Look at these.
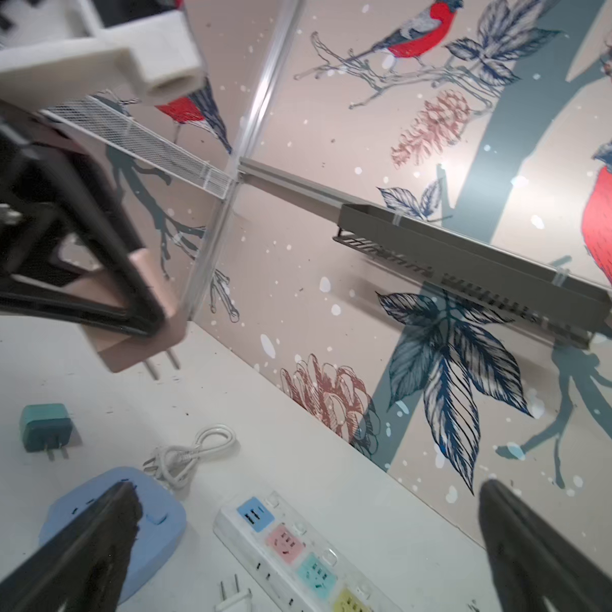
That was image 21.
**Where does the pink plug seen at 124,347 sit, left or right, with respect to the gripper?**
left

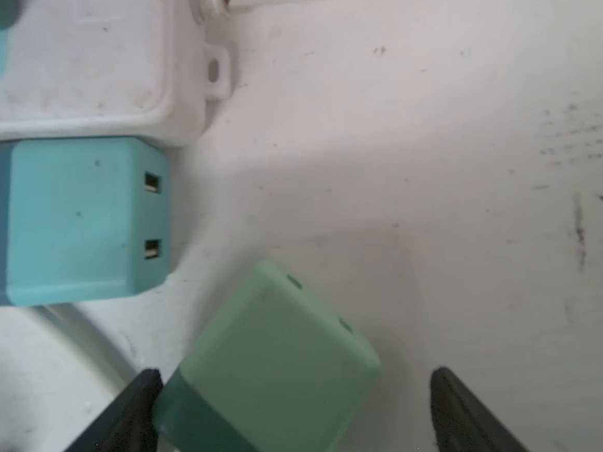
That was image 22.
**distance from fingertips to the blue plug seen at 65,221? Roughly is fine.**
3 inches

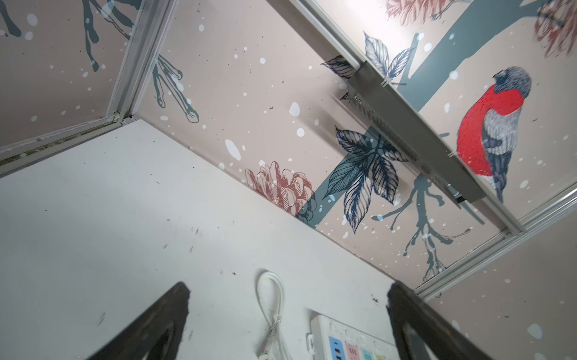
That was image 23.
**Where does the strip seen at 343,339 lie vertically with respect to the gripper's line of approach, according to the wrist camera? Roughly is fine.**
down 13 inches

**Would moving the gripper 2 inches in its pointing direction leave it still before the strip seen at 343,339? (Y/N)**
Y

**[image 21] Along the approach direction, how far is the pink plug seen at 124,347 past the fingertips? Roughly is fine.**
3 inches

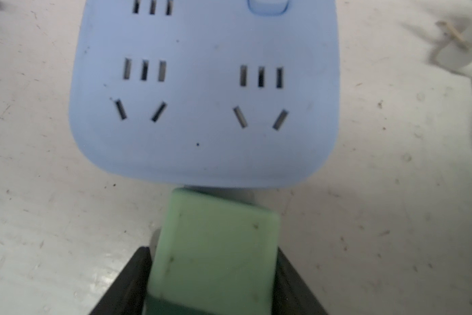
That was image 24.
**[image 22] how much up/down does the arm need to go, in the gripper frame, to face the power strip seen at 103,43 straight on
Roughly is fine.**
up 3 inches

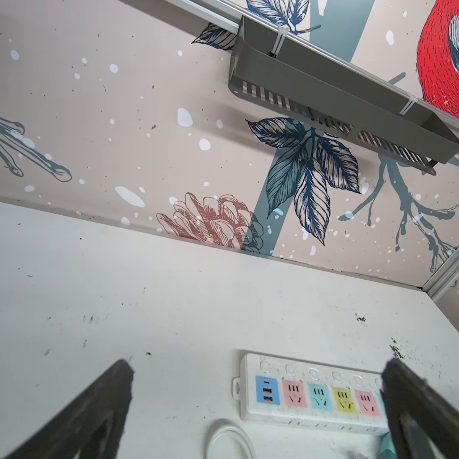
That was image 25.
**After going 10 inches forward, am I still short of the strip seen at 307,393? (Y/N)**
N

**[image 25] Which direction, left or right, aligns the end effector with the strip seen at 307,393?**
right

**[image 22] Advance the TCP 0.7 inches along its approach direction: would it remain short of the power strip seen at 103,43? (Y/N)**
Y

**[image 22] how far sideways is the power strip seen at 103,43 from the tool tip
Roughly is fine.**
left 2 inches

